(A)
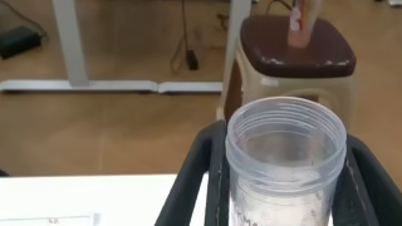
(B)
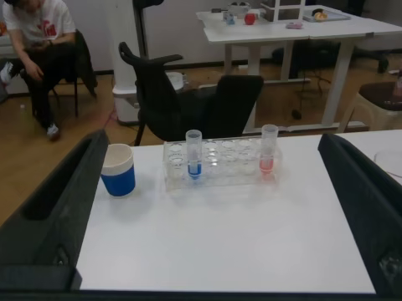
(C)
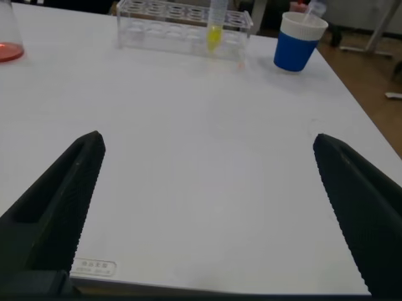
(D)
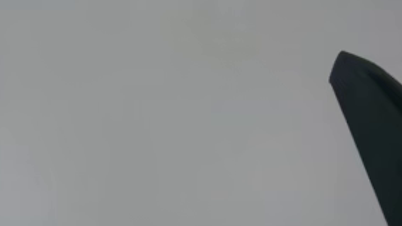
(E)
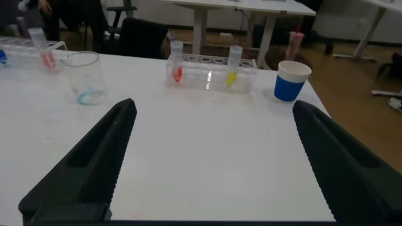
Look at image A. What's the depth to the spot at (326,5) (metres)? About 2.47 meters.
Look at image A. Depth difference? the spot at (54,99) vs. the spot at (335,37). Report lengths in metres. About 0.50 meters.
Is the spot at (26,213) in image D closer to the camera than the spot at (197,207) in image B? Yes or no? Yes.
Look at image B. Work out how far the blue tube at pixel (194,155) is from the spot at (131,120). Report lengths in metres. About 1.82 meters.
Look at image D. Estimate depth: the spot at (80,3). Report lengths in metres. About 0.39 meters.
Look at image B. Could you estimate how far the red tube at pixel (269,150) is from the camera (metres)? About 0.53 meters.
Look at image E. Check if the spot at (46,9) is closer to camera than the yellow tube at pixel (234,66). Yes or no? No.
